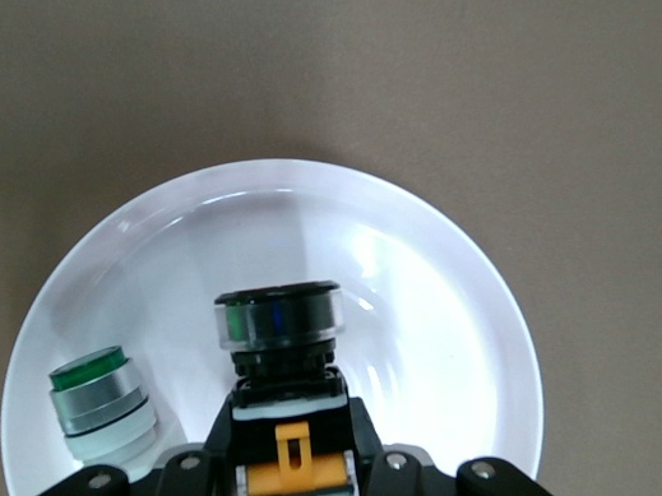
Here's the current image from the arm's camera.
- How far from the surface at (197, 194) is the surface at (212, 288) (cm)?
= 3.4
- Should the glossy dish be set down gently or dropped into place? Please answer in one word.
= Gently
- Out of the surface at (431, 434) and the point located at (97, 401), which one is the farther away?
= surface at (431, 434)
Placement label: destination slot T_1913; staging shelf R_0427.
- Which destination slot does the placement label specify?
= Slot T_1913
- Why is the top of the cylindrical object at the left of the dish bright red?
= The top of that cylindrical object is green, not red.
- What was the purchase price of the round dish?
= The price of the dish cannot be determined from the photo.
